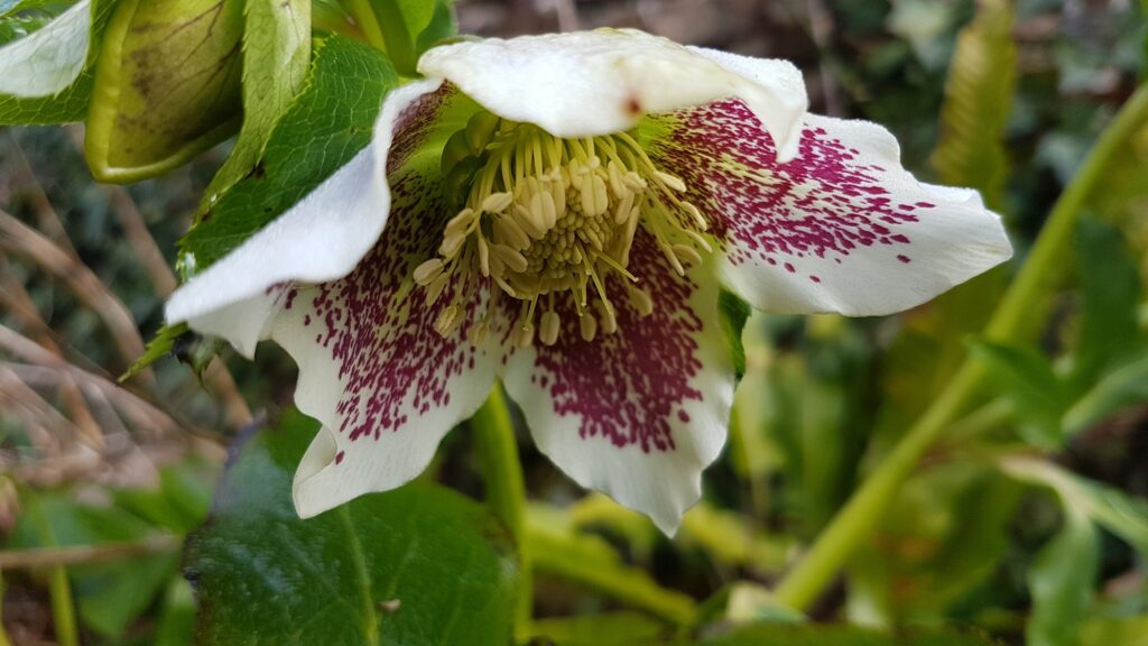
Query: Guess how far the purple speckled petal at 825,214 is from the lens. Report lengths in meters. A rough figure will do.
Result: Its depth is about 0.10 meters.
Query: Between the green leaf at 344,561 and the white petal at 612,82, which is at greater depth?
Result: The green leaf sits farther back.
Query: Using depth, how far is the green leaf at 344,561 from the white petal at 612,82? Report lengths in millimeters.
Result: ~47 millimeters
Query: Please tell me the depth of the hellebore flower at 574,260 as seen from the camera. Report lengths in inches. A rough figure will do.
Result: It's roughly 4 inches from the lens.
